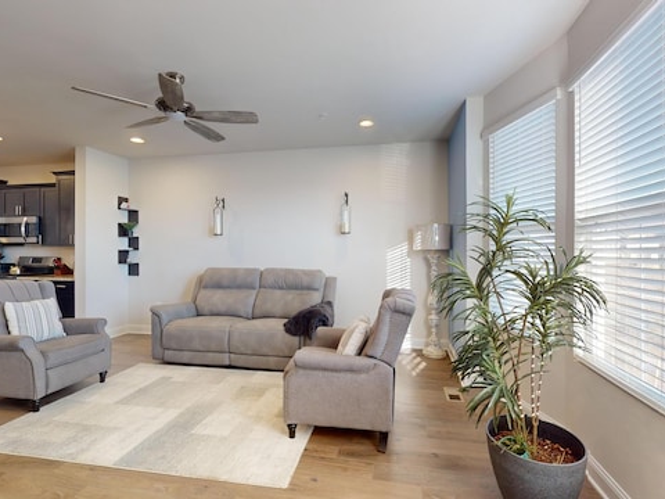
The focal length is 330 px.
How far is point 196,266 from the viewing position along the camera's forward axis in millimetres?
5085

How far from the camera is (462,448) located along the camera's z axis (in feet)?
7.16

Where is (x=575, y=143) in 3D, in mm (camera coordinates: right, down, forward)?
(1574, -686, 2112)

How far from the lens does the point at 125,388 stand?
311 cm

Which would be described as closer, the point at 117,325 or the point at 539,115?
the point at 539,115

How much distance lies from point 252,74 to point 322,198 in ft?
7.11

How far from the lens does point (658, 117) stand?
1459mm

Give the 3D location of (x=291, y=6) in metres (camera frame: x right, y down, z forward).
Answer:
(-0.23, -1.41, 1.94)

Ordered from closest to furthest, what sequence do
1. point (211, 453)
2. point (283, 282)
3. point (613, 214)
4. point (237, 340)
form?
1. point (613, 214)
2. point (211, 453)
3. point (237, 340)
4. point (283, 282)

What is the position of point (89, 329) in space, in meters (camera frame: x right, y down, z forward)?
(-2.33, 0.76, 3.27)

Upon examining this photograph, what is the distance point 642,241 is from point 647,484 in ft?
3.61

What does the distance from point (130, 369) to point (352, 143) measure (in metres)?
3.75

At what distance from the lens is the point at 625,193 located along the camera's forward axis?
168 cm

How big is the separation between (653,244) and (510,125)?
1636 millimetres

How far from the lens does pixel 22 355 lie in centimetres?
264

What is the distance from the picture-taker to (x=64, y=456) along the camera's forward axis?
2113 millimetres

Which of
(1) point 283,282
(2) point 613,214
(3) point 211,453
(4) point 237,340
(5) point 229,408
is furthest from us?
(1) point 283,282

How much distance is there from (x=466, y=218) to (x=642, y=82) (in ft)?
5.75

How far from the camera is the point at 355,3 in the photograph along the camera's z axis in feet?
6.30

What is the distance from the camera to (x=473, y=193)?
10.5ft

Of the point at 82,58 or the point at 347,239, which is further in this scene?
the point at 347,239

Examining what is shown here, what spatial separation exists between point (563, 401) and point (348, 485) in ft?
5.07
